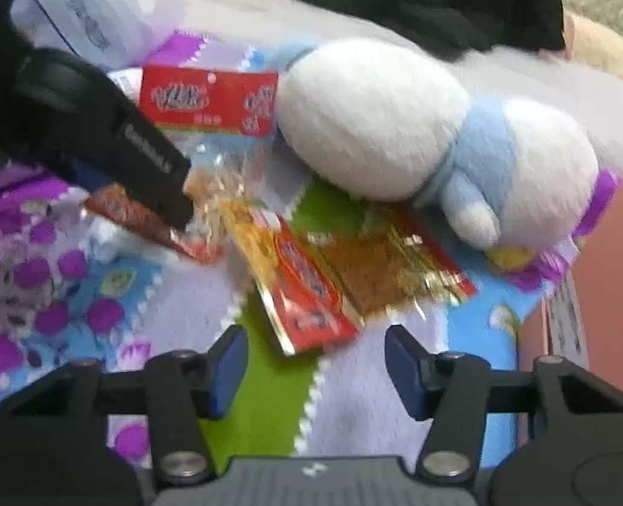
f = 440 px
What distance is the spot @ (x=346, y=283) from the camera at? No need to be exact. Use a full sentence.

Judging by eye, the spot @ (x=346, y=283) is 255 millimeters from the camera.

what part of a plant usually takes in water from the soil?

the roots

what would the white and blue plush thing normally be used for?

cuddling or playing with

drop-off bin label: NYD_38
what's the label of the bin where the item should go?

it should go to the bin labelled NYD_38.

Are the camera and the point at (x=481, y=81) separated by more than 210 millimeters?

Yes.

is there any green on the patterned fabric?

yes, there's a green strip on it.

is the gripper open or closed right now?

it's open, with a gap between the two jaws.

